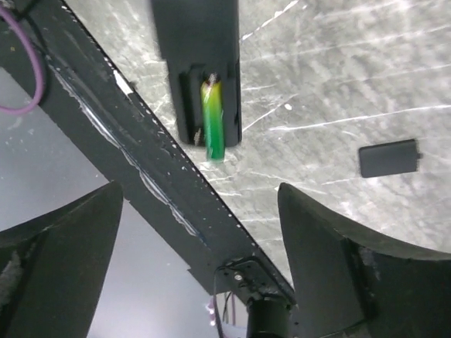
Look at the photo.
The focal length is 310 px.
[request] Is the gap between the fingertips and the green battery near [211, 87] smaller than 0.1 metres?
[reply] Yes.
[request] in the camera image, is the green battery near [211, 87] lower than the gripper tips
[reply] No.
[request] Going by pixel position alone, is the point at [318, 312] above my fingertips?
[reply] No.
